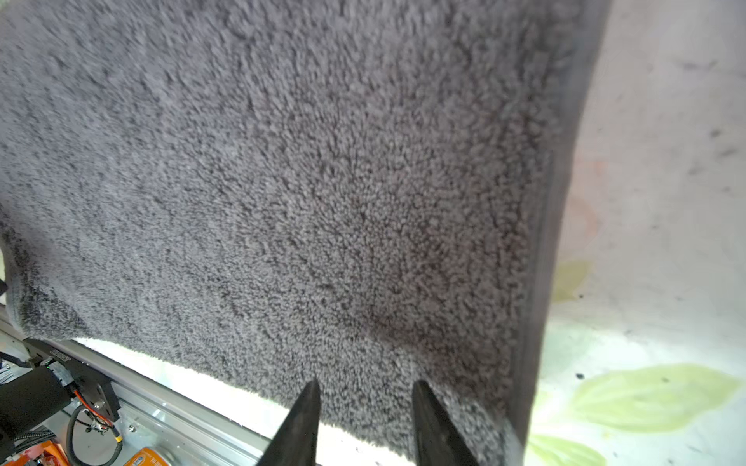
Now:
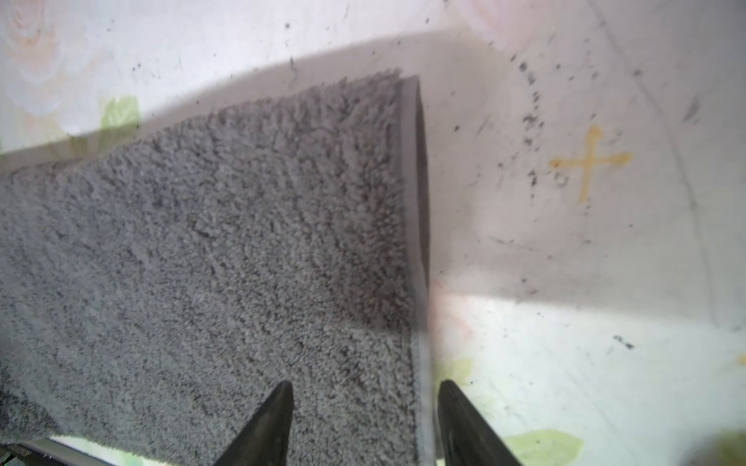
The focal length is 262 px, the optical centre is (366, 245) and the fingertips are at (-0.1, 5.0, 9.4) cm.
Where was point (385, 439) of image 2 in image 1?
[468, 348]
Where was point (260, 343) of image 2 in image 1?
[307, 215]
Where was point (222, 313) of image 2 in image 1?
[260, 173]
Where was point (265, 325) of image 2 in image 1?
[315, 187]
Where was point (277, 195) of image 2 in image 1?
out of view
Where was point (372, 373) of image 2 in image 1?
[460, 257]
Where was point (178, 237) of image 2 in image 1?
[204, 43]
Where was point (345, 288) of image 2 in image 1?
[442, 118]
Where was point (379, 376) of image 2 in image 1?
[471, 261]
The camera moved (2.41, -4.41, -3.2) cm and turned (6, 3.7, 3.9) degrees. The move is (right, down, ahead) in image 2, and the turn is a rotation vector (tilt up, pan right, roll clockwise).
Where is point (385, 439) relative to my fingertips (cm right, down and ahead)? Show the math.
Same point in image 1: (468, 348)
Lens distortion: small
Corrected for the turn = (468, 348) rotated by (-6, -3.7, -3.9) degrees = (461, 371)
Parallax in x = 461 - 385 = 76 px
Pixels from centre = 461 - 366 = 95 px
Depth = (focal length × move right - pixels from centre × move ahead) / parallax = (262 × 2.41 - 95 × (-3.2)) / 76 = (631.42 - (-304)) / 76 = 935.42 / 76 = 12.3 cm
Right of the camera ≈ 0.9 cm
Down from the camera ≈ 8.5 cm
From the fingertips = (right, down, depth) - fingertips = (0.9, 8.5, 12.3) - (-0.1, 5.0, 9.4) = (1.0, 3.5, 2.9) cm
Between the fingers? no
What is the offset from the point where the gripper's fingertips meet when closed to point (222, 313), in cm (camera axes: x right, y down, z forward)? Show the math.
Same point in image 1: (260, 173)
Lens distortion: small
Corrected for the turn = (260, 173) rotated by (-6, -3.7, -3.9) degrees = (239, 208)
Parallax in y = 208 - 313 = -105 px
Pixels from centre = 208 - 245 = -37 px
Depth = (focal length × move down - pixels from centre × move ahead) / parallax = (262 × (-4.41) - (-37) × (-3.2)) / (-105) = (-1155.42 - 118.4) / (-105) = -1273.82 / (-105) = 12.1 cm
Right of the camera ≈ -6.6 cm
Down from the camera ≈ 2.9 cm
From the fingertips = (right, down, depth) - fingertips = (-6.6, 2.9, 12.1) - (-0.1, 5.0, 9.4) = (-6.5, -2.1, 2.7) cm
Between the fingers? no
